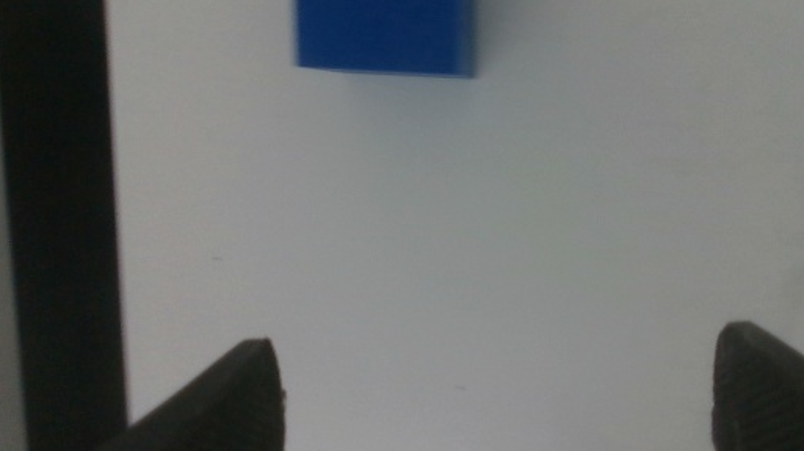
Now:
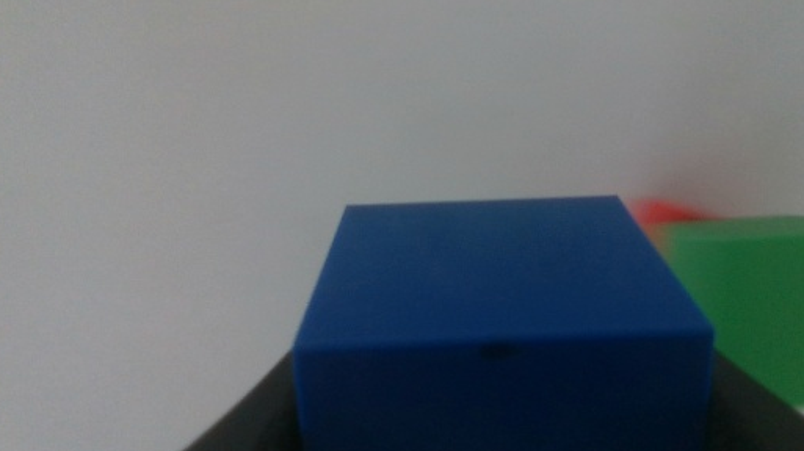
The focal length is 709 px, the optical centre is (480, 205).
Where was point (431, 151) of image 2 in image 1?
out of view
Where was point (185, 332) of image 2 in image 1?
out of view
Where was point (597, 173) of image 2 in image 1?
out of view
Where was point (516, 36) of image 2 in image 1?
out of view
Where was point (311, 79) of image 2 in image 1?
out of view
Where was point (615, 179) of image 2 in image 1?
out of view
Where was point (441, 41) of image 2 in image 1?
out of view
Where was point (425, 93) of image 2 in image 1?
out of view
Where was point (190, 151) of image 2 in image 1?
out of view
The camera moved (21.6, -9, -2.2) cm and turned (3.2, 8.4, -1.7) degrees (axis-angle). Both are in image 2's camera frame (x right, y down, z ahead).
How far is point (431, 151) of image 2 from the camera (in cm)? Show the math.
Same point in image 1: out of view, so can't triangulate
Estimated depth ≈ 28.8 cm
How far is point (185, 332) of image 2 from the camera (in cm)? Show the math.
Same point in image 1: out of view, so can't triangulate
Estimated depth ≈ 29.0 cm
